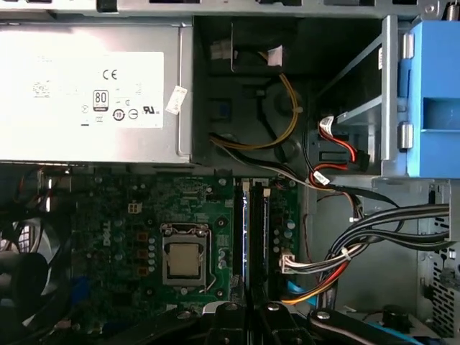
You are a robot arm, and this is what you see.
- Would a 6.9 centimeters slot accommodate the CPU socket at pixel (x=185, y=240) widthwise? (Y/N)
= Y
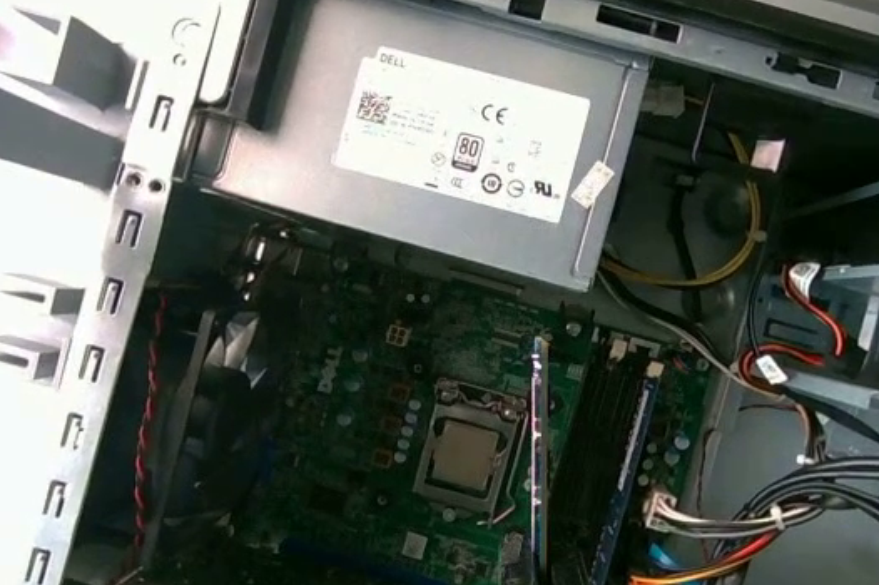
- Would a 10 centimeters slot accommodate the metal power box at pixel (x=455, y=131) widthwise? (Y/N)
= Y
